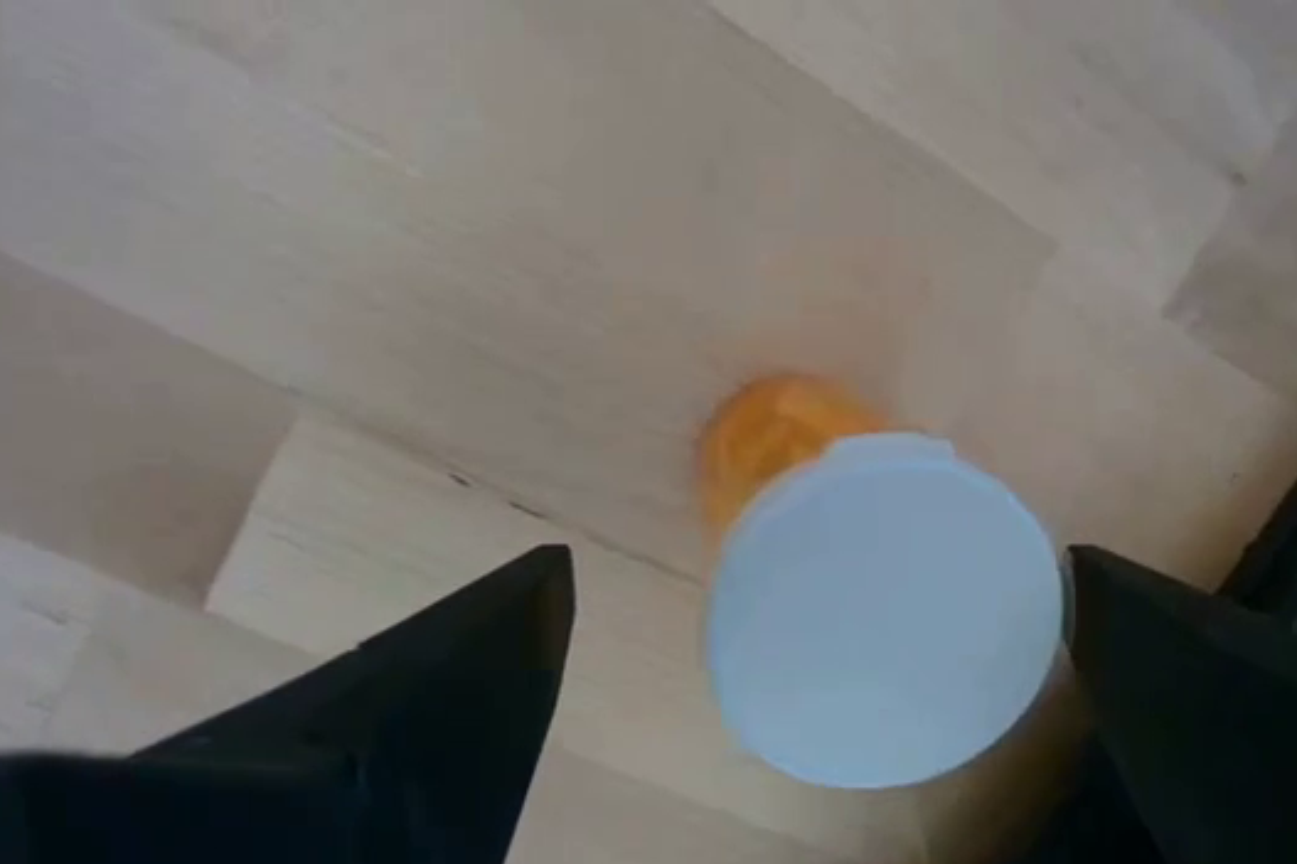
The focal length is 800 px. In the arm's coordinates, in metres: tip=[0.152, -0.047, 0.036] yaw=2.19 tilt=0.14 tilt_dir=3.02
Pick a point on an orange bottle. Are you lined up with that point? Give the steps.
Orange bottle: at (872, 592)
Where the gripper would land: (835, 570)
Error right in the image ≈ 0.001 m
Error up in the image ≈ 0.003 m
Image right, in the arm's axes = (cos(yaw), sin(yaw)) = (cos(2.19), sin(2.19)) = (-0.580, 0.814)
Image up, in the arm's axes = (-sin(yaw), cos(yaw)) = (-0.814, -0.580)
Move = error right × image right + error up × image up = 0.001 × (-0.580, 0.814) + 0.003 × (-0.814, -0.580) = (-0.003, -0.001) m
Target = tip + move = (0.152, -0.047) + (-0.003, -0.001) = (0.149, -0.048) m
Distance to move = √((-0.003)² + (-0.001)²) = 0.003 m
Lined up (within 0.02 m)? 0.003 < 0.02, so yes
